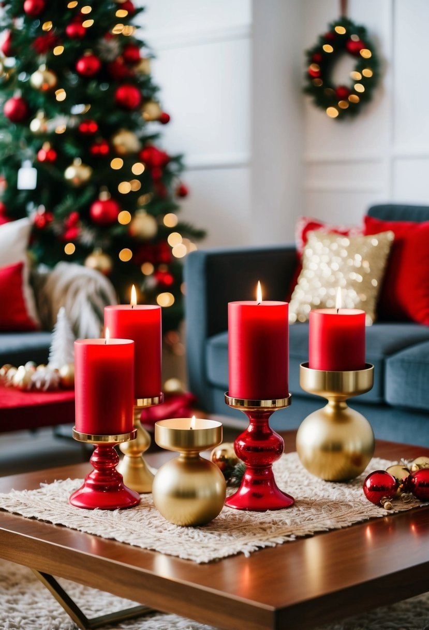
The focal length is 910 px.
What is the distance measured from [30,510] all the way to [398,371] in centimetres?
147

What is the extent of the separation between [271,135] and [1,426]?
2165 millimetres

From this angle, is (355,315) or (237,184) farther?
(237,184)

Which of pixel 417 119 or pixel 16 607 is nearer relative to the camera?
pixel 16 607

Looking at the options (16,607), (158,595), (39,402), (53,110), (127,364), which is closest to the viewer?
(158,595)

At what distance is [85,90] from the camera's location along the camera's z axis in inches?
148

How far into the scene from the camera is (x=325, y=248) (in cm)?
320

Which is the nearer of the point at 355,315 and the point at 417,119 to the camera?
the point at 355,315

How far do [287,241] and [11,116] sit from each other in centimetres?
139

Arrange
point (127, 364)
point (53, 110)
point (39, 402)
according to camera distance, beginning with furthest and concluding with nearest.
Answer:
point (53, 110) → point (39, 402) → point (127, 364)

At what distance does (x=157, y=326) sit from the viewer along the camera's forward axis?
4.94ft

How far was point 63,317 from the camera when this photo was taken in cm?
284

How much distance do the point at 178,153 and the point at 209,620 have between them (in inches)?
136

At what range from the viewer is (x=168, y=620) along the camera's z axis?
171 centimetres

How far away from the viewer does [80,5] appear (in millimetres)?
3746

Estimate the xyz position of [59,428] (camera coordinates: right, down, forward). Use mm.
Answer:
(-634, 462, 3703)

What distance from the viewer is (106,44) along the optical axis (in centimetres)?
382

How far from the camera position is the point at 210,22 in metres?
4.14

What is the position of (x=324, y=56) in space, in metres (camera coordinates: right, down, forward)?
(0.49, -1.16, 4.07)

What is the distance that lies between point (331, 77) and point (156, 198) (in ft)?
3.18

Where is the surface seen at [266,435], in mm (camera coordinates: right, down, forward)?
(80, 187, 1402)

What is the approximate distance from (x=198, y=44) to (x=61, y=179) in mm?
976

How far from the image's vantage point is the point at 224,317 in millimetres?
3270
